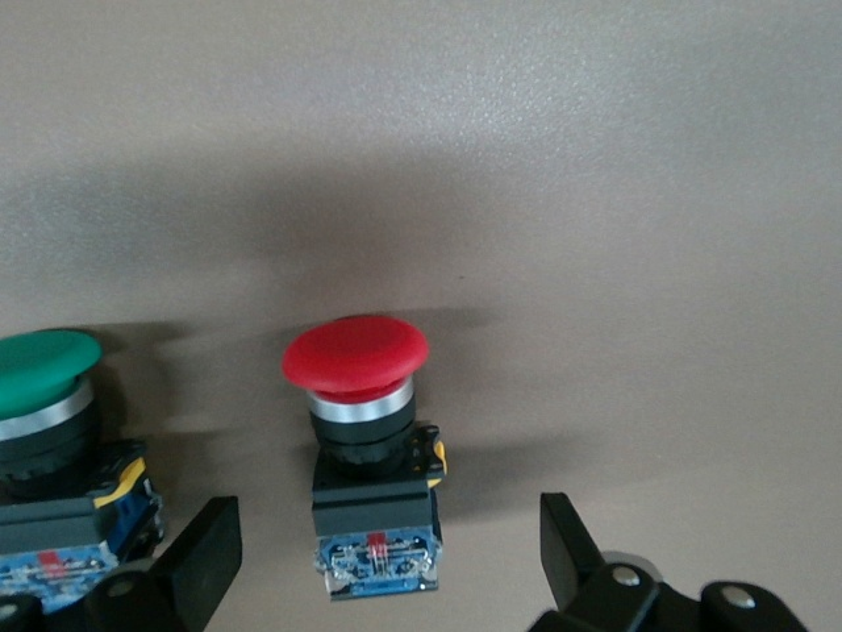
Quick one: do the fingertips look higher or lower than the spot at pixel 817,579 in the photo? higher
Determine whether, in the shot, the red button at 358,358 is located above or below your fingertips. above
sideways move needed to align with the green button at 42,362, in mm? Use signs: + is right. -92
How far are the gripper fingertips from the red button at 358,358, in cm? 5.8
